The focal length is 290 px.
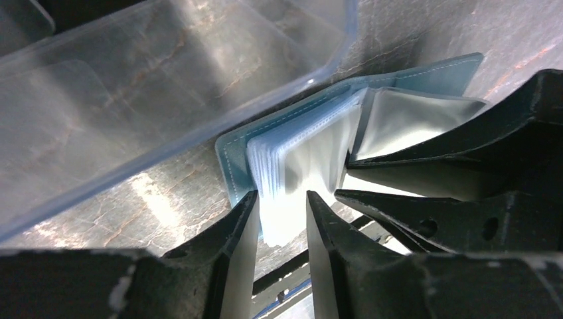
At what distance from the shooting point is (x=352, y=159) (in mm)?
183

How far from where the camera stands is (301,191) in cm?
16.9

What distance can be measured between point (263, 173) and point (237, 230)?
5.2 centimetres

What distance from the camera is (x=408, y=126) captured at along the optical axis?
6.83 inches

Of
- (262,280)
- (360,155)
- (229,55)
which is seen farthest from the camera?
(262,280)

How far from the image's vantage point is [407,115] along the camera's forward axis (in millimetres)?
168

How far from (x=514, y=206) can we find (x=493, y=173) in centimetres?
4.6

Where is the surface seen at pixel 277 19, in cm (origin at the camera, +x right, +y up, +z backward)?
(-0.3, 5.2, -10.5)

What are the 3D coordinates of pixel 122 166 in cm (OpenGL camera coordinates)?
(-6.4, -0.2, -11.2)

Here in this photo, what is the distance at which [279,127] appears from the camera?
0.443 ft

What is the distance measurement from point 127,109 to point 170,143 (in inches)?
0.89

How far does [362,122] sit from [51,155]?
0.14 metres

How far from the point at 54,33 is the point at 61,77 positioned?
1.2 cm

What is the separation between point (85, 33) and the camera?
0.08 metres

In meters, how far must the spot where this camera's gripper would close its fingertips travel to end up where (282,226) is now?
0.04

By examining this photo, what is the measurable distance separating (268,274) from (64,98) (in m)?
0.24

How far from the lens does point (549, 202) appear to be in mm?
78

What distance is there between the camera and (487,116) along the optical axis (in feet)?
0.38

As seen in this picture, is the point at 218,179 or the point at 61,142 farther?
the point at 218,179

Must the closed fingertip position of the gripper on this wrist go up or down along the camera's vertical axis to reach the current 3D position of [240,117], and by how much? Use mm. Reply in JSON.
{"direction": "up", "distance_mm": 37}

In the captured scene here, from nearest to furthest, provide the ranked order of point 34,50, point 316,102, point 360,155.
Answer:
1. point 34,50
2. point 316,102
3. point 360,155

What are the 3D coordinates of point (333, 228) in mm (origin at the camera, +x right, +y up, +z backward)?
(15, -22, -94)

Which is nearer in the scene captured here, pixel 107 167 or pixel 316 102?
pixel 107 167

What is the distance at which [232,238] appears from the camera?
8.5 centimetres

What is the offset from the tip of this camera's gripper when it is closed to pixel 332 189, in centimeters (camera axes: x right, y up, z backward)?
(3.3, -0.1, -4.3)

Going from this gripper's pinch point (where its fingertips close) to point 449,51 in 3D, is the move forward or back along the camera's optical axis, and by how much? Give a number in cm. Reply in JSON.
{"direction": "forward", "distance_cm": 2.9}
